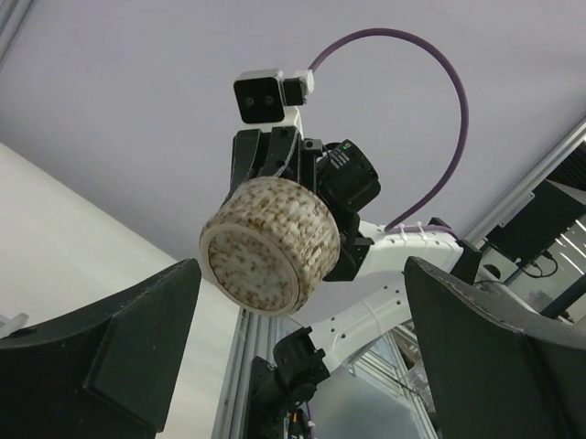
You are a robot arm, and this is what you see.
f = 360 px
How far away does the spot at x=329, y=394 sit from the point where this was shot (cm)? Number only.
76.7

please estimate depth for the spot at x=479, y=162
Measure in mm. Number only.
791

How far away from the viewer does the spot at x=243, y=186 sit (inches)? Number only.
7.8

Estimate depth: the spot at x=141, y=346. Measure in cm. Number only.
9.8

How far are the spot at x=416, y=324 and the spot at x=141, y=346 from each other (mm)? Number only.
94

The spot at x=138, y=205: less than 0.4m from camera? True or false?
false

